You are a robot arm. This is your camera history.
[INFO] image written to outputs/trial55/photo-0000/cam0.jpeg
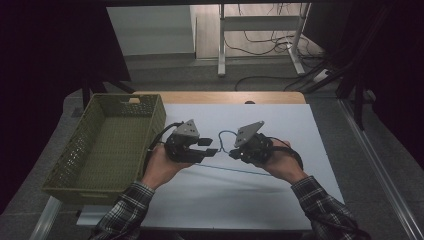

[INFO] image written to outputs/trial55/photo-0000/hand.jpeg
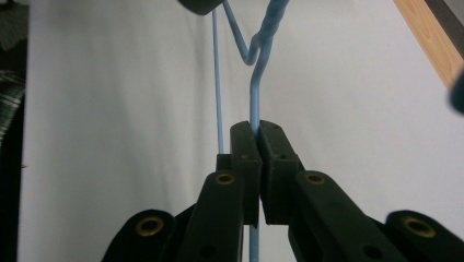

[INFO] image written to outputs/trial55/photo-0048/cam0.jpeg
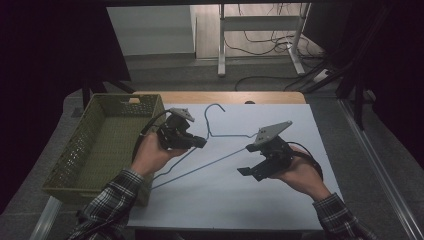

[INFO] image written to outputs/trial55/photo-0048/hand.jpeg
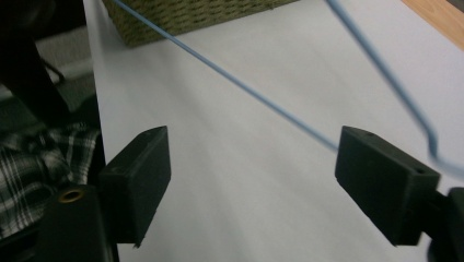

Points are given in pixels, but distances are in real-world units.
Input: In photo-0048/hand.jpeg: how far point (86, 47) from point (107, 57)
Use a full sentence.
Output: The 3D distance between point (86, 47) and point (107, 57) comes to 107.1 centimetres.
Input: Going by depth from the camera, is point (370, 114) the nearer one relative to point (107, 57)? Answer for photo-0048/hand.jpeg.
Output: yep
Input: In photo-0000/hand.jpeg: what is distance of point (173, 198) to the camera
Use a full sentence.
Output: Seen from the camera, point (173, 198) lies at a depth of 22.0 centimetres.
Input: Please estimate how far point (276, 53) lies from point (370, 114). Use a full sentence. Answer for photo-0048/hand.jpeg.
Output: The distance separating point (276, 53) and point (370, 114) is roughly 15.0 centimetres.
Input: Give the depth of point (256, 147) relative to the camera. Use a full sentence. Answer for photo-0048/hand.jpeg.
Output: Point (256, 147) lies at roughly 28.1 centimetres from the camera.
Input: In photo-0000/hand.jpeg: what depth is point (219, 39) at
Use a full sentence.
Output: The range from the camera to point (219, 39) is 28.8 centimetres.
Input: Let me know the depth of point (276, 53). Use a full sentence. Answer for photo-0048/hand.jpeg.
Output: The depth of point (276, 53) is 34.4 centimetres.
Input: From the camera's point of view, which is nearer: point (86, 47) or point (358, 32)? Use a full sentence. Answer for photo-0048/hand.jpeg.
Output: Comparing point (86, 47) with point (358, 32), the nearer to the camera is point (358, 32).
